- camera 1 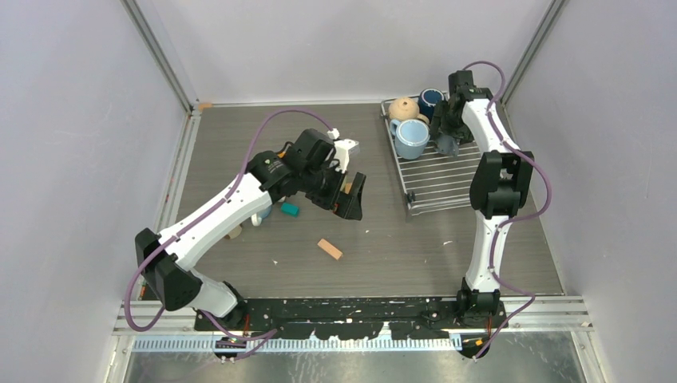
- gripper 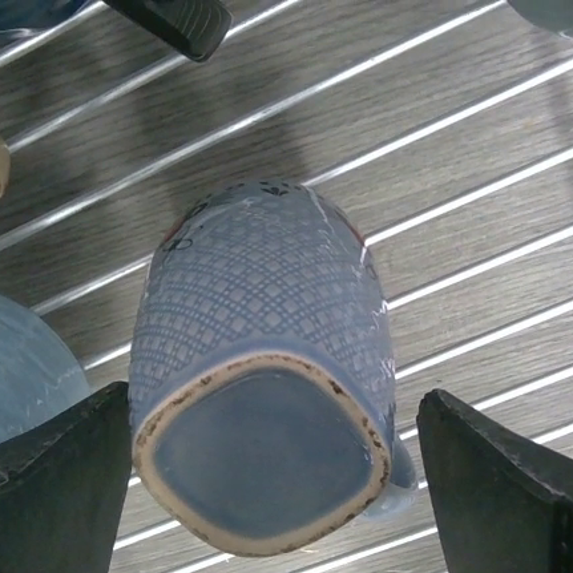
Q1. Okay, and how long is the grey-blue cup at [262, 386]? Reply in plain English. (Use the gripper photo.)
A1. End to end, the grey-blue cup at [262, 386] spans about 8.4 cm.

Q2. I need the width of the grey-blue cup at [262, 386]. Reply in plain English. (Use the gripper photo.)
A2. The true width of the grey-blue cup at [262, 386] is 5.5 cm.

